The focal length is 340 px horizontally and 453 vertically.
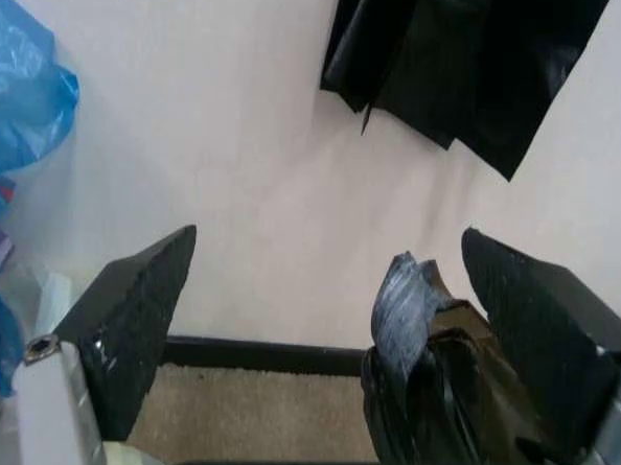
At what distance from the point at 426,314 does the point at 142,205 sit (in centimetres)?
37.3

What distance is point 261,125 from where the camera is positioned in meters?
0.441

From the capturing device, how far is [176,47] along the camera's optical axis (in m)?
0.383

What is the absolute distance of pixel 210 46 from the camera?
0.389 meters

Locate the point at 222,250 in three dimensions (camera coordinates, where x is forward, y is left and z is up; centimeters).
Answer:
(51.0, 13.3, -2.0)

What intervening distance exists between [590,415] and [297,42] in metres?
0.392

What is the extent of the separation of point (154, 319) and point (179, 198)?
38.9cm

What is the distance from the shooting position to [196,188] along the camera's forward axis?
459 millimetres

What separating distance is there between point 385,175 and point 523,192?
249mm

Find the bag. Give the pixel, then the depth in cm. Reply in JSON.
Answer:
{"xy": [417, 404], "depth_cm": 30.7}

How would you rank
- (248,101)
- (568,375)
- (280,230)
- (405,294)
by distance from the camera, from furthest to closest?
1. (280,230)
2. (248,101)
3. (405,294)
4. (568,375)

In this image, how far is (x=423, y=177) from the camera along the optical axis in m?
0.523

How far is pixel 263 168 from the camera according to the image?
18.36 inches

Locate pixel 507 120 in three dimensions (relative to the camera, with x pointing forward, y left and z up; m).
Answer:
(0.413, -0.237, 0.101)

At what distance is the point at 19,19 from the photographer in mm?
330

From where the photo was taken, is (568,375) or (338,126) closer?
(568,375)

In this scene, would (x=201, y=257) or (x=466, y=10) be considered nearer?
(x=466, y=10)

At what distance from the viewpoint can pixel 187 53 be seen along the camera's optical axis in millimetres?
388
